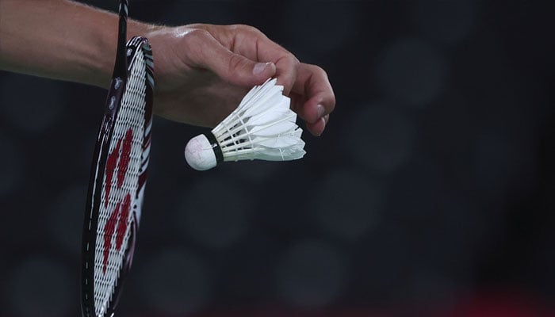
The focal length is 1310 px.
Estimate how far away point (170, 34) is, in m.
1.088
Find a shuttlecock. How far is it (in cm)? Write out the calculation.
Position in the image: (251, 132)
Edges: (186, 159), (294, 113)
Size in pixels = √((294 − 186)² + (159 − 113)²) = 117 px
Physical size ≈ 8.5 cm
Distance from the camera = focal length × physical size ÷ size in pixels = 1310 × 8.5 ÷ 117 = 95.2 cm
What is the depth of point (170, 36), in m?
1.085
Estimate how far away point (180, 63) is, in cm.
108.3
